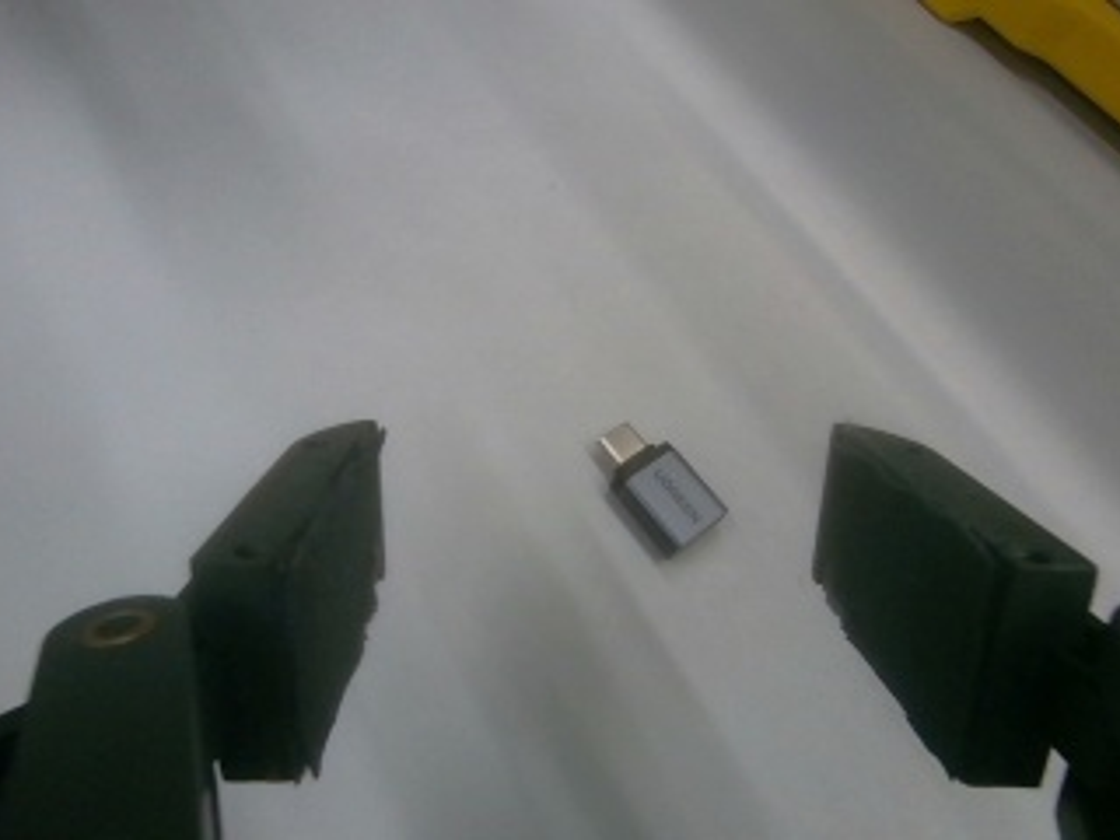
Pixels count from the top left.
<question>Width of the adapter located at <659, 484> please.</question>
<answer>0.014 meters</answer>
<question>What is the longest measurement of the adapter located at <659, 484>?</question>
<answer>0.026 meters</answer>
